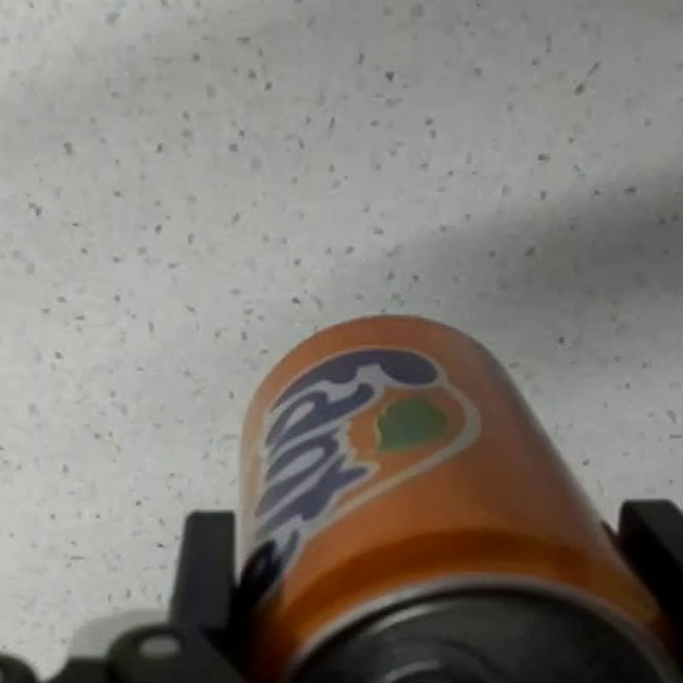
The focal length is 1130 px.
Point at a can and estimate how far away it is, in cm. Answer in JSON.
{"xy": [455, 625], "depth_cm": 13.0}
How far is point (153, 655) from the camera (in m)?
0.120
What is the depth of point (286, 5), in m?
0.290
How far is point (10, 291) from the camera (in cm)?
33.3
